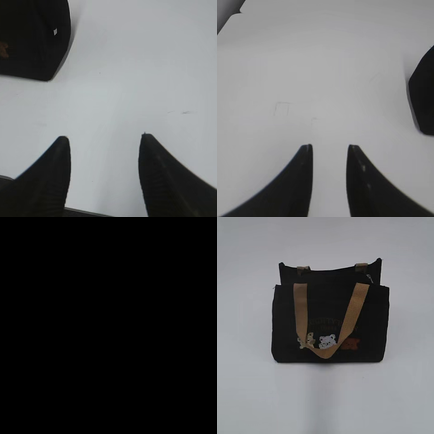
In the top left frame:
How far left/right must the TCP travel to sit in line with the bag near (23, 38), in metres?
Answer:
left 0.135 m
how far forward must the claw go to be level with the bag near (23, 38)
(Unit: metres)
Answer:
approx. 0.311 m
